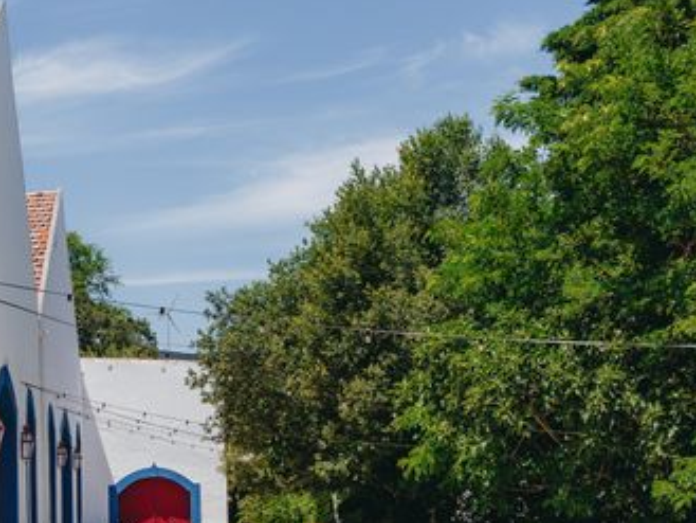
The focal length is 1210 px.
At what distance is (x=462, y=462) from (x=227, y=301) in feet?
28.5

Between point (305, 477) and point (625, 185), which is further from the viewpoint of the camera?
point (305, 477)

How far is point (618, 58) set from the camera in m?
18.2

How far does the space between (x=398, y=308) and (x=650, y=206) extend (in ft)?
18.6

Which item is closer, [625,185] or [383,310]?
[625,185]

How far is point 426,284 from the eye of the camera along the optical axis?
869 inches

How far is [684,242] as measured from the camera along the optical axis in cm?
1781

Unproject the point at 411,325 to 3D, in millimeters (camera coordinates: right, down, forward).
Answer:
(1101, 1116, 21310)

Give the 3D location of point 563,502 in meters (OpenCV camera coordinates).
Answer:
(2.99, 3.36, 16.96)

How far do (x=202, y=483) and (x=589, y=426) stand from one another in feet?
75.2

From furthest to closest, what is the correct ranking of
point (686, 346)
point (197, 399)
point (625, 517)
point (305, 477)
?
point (197, 399), point (305, 477), point (625, 517), point (686, 346)

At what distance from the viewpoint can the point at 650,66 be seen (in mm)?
17501

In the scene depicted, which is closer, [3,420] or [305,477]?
[3,420]

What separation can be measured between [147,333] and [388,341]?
43026 mm

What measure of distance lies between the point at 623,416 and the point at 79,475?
1803 cm

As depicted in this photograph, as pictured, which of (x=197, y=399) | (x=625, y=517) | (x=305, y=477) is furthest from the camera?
(x=197, y=399)

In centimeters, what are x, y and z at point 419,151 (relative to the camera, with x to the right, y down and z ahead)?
(174, -267, 3003)

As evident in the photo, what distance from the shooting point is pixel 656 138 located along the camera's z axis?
17.5 m

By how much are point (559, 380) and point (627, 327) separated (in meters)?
1.38

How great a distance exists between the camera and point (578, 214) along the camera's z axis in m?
18.5

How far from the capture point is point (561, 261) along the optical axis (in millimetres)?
18401

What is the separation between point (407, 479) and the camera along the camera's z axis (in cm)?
2054

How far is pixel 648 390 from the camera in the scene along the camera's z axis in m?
16.5
